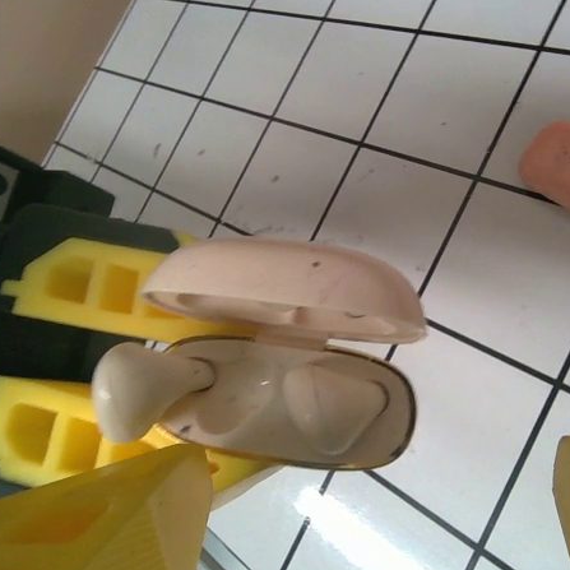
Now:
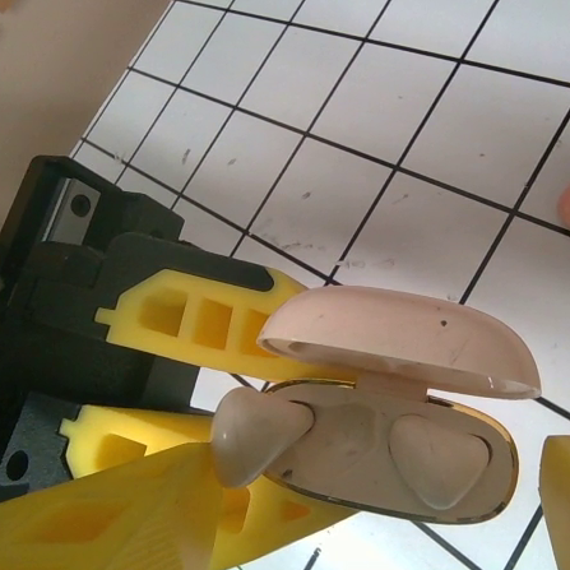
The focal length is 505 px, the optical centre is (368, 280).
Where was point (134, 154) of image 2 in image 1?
[106, 153]
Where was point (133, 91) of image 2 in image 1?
[102, 90]
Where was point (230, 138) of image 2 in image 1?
[198, 129]
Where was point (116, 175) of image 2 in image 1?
[90, 175]
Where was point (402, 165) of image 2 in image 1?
[366, 140]
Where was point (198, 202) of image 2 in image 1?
[170, 195]
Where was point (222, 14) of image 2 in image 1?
[184, 6]
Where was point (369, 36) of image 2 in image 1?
[327, 15]
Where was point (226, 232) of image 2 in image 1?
[199, 222]
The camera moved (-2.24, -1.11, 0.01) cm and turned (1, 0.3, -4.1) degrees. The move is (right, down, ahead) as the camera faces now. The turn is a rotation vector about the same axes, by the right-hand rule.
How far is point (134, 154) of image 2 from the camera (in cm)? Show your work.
Same point in image 1: (106, 153)
Lens distortion: small
With the camera's turn undone = (106, 153) rotated by (-1, -0.3, 4.1) degrees = (113, 144)
Shift in x = 113 - 134 = -21 px
Pixels from centre = 113 - 368 = -255 px
Depth = (focal length · move right - pixels from centre · move ahead) / shift = (505 · (-2.24) - (-255) · 0.01) / (-21) = (-1131.2 - (-2.55)) / (-21) = -1128.65 / (-21) = 53.7 cm
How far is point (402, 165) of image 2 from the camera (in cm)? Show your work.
Same point in image 1: (366, 140)
Lens distortion: small
With the camera's turn undone = (366, 140) rotated by (-1, -0.3, 4.1) degrees = (373, 150)
Shift in x = 373 - 402 = -29 px
Pixels from centre = 373 - 368 = 5 px
Depth = (focal length · move right - pixels from centre · move ahead) / shift = (505 · (-2.24) - 5 · 0.01) / (-29) = (-1131.2 - 0.05) / (-29) = -1131.25 / (-29) = 39.0 cm
